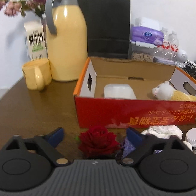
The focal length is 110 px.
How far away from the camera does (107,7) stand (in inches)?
13.57

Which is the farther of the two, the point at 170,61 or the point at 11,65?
the point at 11,65

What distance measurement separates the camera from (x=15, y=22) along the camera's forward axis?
0.42 meters

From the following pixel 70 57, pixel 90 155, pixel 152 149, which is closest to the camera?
pixel 152 149

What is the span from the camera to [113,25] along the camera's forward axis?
388mm

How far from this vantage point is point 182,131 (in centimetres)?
18.6

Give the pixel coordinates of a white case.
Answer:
[118, 91]

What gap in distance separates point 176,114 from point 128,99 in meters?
0.11

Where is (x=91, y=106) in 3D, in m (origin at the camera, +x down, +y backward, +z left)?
(0.013, -0.168, 0.010)

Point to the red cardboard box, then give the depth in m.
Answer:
[141,113], 0.173 m

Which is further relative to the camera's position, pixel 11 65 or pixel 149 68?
pixel 11 65

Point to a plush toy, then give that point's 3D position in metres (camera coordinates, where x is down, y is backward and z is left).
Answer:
[169,93], at (-0.011, -0.217, -0.162)

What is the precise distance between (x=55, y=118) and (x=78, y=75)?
0.19m

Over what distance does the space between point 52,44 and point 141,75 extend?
316 mm

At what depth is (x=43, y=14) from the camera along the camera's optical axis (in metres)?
0.34

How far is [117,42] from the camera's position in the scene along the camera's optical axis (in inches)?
16.79

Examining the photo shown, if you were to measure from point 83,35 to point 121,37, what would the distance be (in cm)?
17.9

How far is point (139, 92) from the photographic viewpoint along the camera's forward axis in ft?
1.05

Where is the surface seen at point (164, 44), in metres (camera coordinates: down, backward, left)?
(-0.281, -0.468, -0.347)

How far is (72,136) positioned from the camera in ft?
0.61
